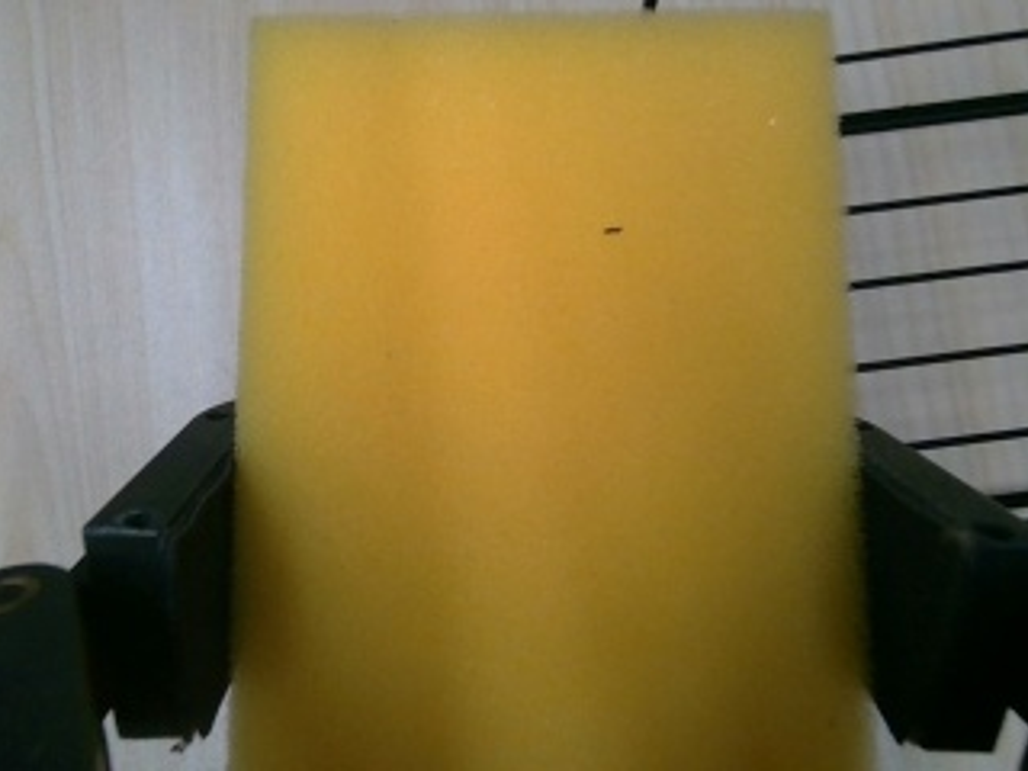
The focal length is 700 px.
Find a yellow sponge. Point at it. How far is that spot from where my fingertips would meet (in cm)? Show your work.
Where the fingertips would meet: pixel (510, 425), depth ≈ 11.2 cm
Yellow sponge: pixel (547, 576), depth ≈ 7.3 cm
Forward = object depth - fingertip depth = 7.3 - 11.2 = -3.9 cm
Right of the fingertips ≈ 0.1 cm
Down from the fingertips ≈ 1.3 cm
Straight-line distance = √(forward² + right² + down²) = √((-3.9)² + 0.1² + 1.3²) = 4.1 cm
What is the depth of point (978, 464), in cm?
17.5
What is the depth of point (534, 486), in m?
0.07
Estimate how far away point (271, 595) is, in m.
0.07
